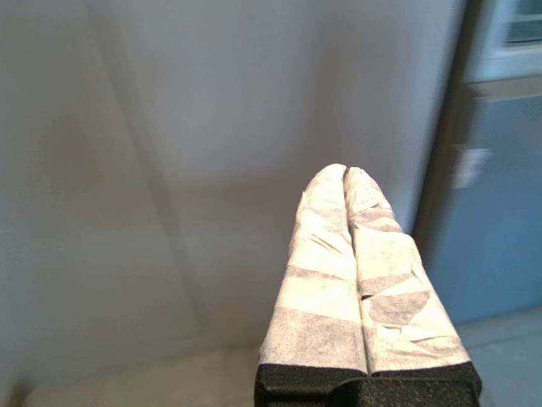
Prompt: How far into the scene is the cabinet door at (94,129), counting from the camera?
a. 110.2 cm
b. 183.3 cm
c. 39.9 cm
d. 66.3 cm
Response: d.

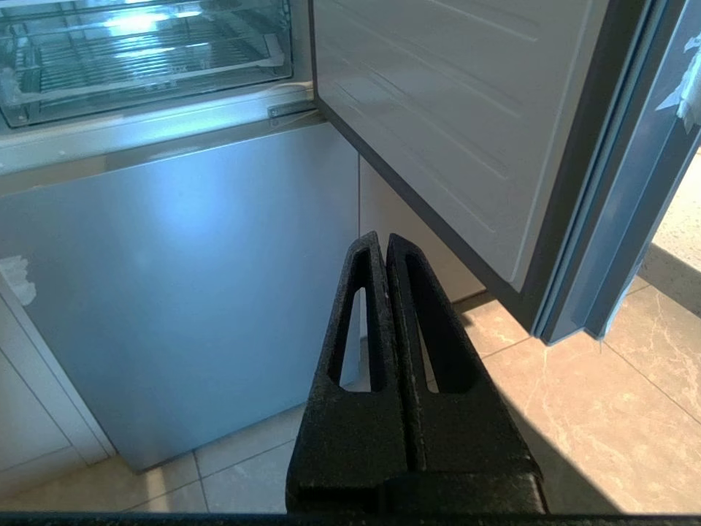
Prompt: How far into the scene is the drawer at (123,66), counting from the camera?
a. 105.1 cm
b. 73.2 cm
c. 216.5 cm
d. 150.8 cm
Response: b.

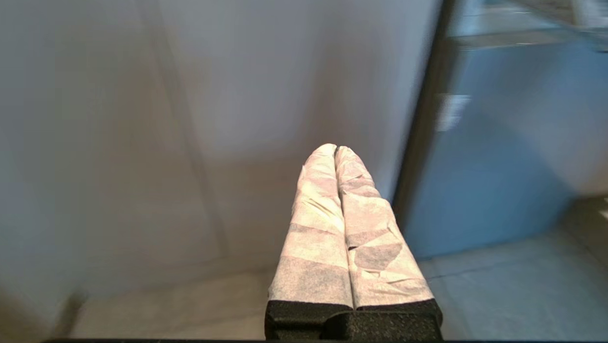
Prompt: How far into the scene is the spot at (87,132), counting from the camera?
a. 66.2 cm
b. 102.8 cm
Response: a.

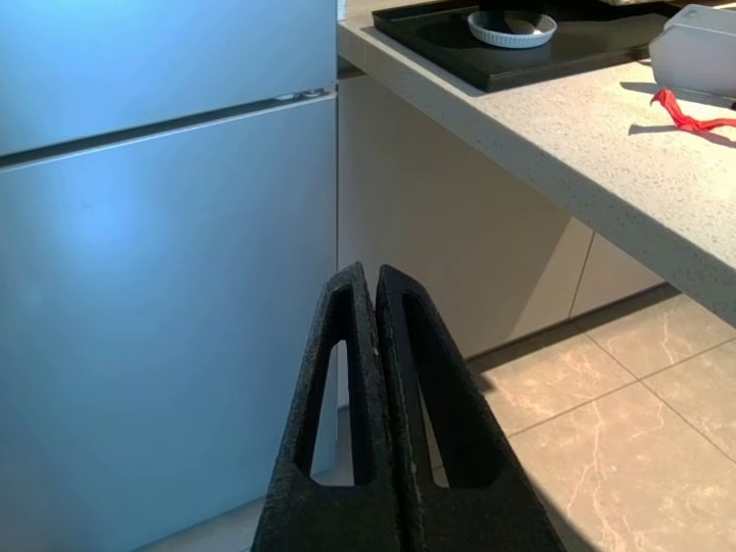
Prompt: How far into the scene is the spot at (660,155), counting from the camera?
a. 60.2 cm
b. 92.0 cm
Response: a.

